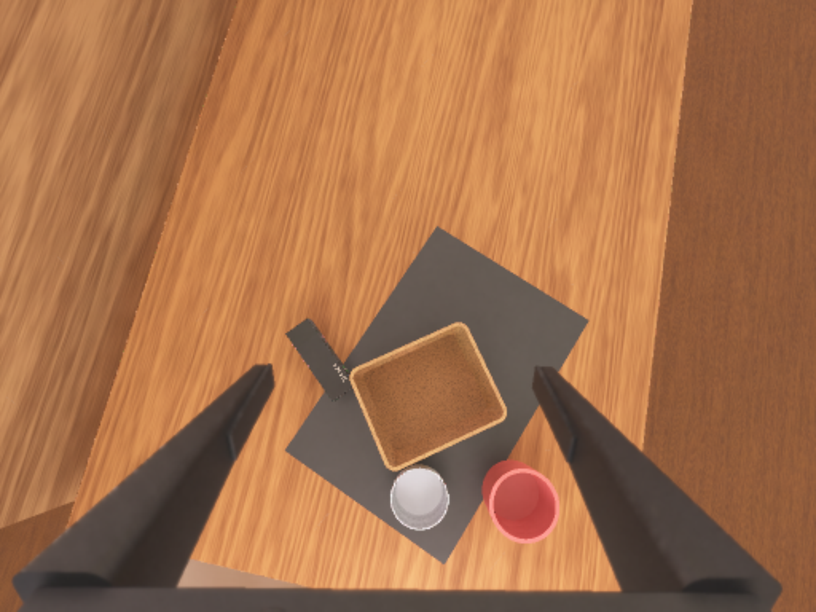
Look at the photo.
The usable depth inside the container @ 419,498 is 0.039 m.
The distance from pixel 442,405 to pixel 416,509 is 0.139 m.
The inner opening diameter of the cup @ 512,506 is 0.075 m.
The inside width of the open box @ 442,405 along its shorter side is 0.115 m.
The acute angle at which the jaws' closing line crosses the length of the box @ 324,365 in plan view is 53 degrees.
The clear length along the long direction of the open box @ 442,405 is 0.142 m.
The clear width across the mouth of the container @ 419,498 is 0.070 m.
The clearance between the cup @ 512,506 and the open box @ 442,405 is 0.065 m.
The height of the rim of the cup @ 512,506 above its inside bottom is 0.058 m.
